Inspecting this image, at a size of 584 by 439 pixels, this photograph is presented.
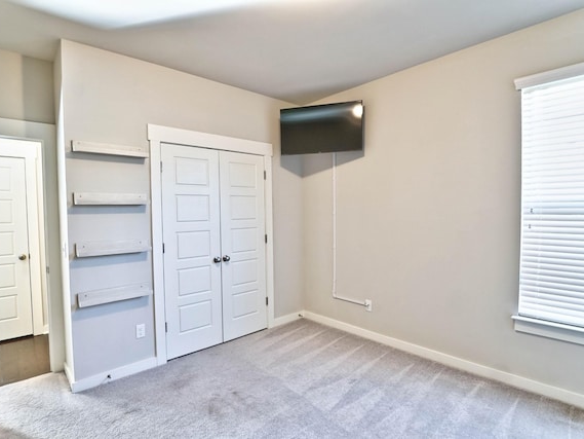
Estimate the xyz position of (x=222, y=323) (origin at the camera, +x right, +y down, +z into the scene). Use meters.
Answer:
(-0.75, 1.10, 3.32)

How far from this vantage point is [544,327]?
2374 mm

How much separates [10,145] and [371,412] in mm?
4494

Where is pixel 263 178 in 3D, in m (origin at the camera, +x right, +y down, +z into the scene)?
(-0.34, -0.48, 3.66)

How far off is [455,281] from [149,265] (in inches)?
107

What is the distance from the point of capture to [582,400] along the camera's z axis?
2245 millimetres

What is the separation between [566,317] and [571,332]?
0.34 feet

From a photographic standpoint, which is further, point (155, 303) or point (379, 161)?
point (379, 161)

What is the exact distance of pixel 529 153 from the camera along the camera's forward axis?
95.6 inches

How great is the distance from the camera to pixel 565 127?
2.28m

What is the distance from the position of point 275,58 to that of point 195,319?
8.41ft

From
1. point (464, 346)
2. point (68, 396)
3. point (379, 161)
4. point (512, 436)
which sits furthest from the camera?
point (379, 161)

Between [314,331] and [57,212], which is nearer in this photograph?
[57,212]

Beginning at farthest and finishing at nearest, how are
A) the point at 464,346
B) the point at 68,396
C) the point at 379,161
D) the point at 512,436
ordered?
the point at 379,161
the point at 464,346
the point at 68,396
the point at 512,436

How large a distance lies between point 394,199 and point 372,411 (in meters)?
1.89

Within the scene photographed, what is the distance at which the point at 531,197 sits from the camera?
2.43 metres

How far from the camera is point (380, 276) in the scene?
335 centimetres

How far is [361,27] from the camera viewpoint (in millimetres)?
2328

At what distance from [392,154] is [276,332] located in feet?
7.61

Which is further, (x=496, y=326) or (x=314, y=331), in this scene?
(x=314, y=331)

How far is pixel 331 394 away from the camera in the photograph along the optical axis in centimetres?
239

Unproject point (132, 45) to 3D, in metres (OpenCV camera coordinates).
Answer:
(-1.28, -1.39, 2.48)

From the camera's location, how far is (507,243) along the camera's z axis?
2546 mm
